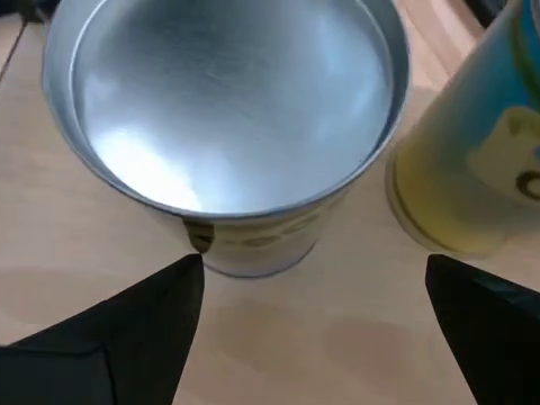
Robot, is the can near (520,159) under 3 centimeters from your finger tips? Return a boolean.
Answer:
False
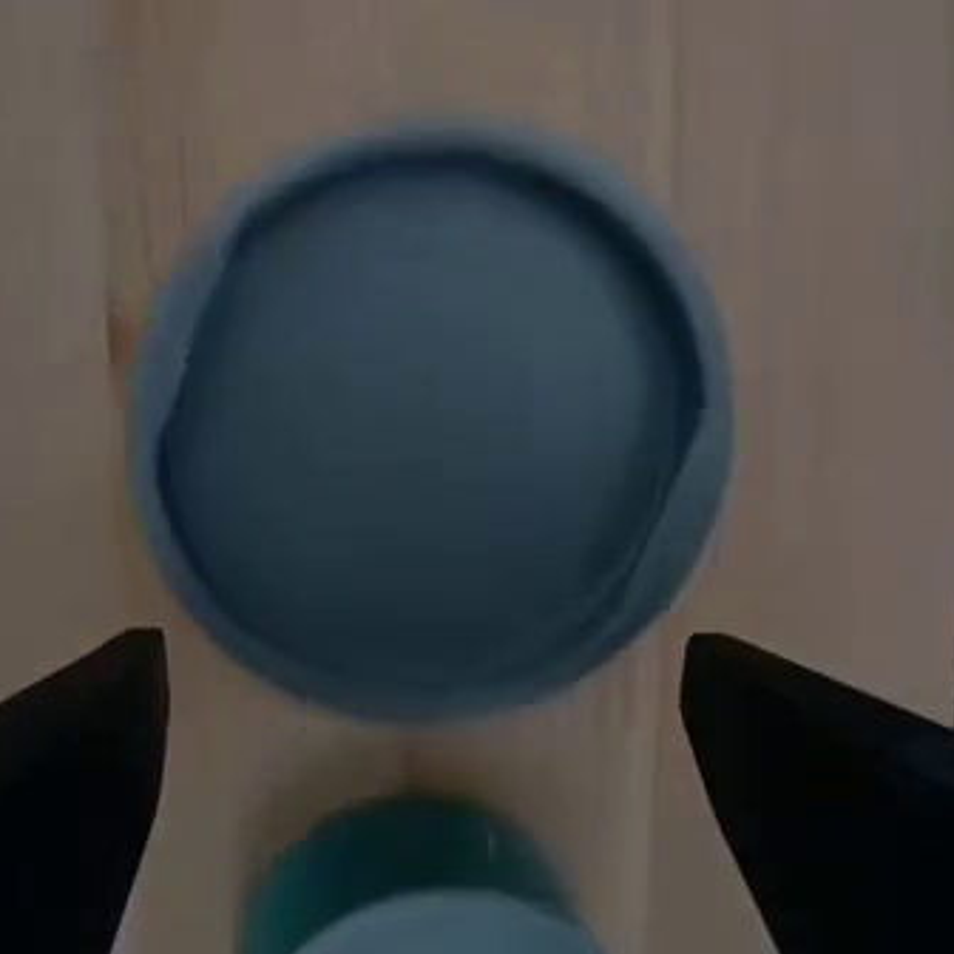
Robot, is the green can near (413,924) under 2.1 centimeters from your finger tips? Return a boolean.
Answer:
False
